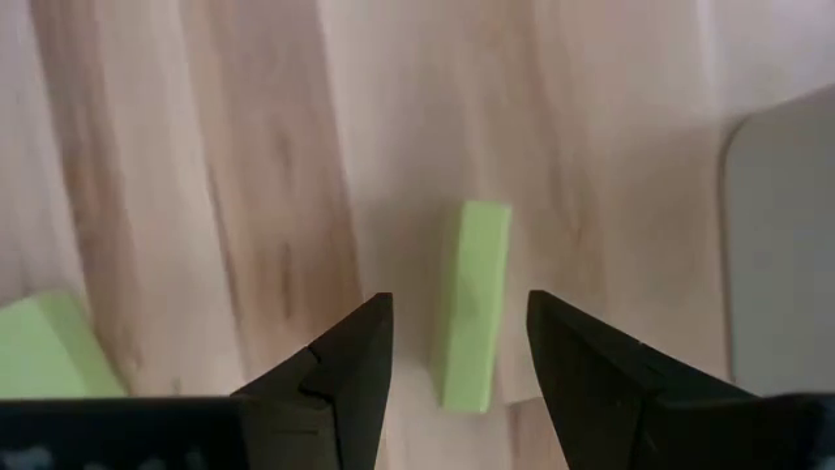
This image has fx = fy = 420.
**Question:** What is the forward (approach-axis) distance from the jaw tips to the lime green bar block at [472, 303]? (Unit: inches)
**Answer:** about 0.4 in

